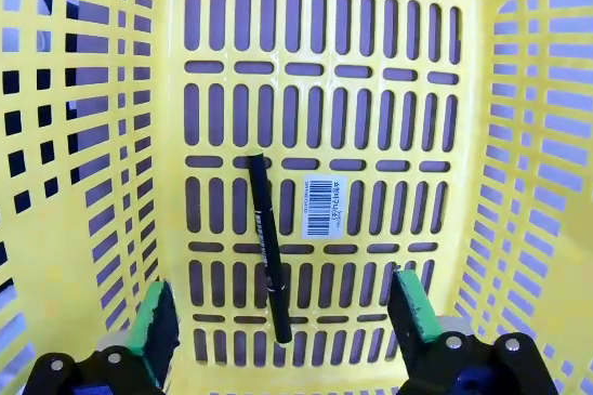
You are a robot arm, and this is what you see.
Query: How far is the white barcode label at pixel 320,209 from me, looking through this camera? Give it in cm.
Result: 22.8
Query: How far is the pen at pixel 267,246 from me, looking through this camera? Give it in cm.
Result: 22.1
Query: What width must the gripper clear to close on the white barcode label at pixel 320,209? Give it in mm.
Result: 25
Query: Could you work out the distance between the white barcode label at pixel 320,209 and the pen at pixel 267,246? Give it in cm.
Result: 3.8
